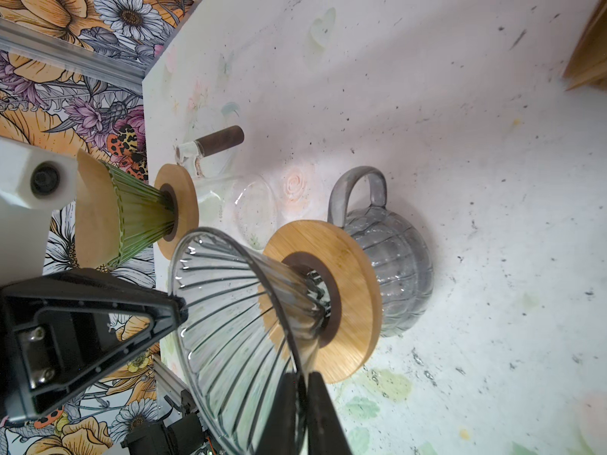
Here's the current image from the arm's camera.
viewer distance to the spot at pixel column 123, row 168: 27.4 inches
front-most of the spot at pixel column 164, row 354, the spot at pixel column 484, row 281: the spot at pixel column 484, row 281
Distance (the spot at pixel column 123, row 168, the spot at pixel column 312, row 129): 25.2 inches
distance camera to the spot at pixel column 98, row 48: 24.6 inches
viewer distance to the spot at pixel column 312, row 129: 11.8 inches
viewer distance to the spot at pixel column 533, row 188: 6.8 inches
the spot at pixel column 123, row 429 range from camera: 26.1 inches
